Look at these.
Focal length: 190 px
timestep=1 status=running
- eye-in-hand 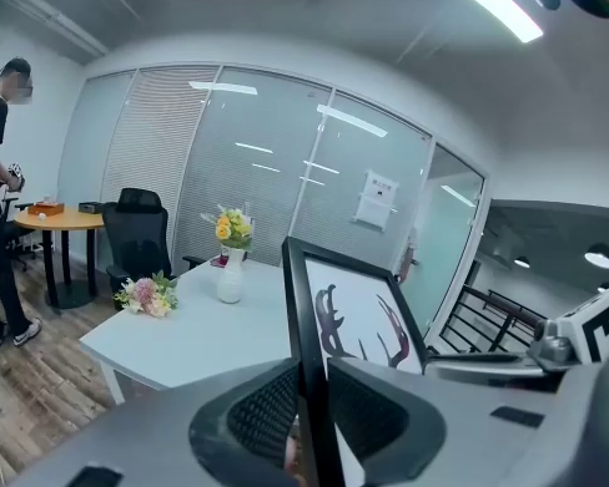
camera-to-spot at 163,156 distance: 1.50 m
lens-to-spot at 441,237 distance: 1.84 m
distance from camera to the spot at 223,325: 0.49 m
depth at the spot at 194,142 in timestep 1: 1.49 m
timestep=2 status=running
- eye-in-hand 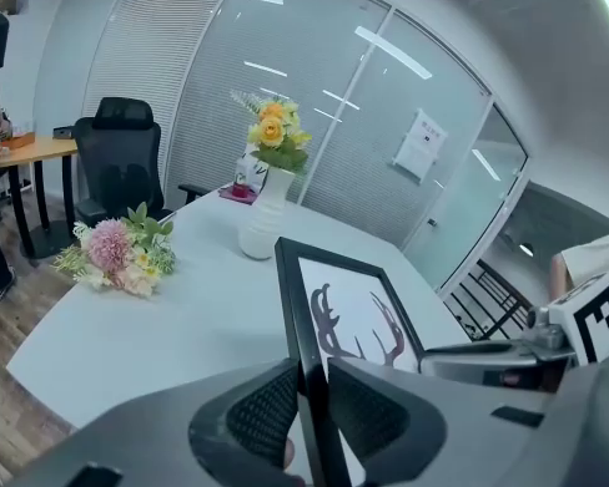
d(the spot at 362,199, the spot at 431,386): 1.45 m
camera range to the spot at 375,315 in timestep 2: 0.15 m
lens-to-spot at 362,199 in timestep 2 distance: 1.39 m
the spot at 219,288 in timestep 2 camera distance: 0.30 m
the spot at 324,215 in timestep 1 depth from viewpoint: 1.61 m
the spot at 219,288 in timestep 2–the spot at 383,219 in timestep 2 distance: 1.43 m
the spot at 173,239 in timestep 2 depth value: 0.36 m
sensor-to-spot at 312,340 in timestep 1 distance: 0.11 m
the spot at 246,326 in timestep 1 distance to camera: 0.51 m
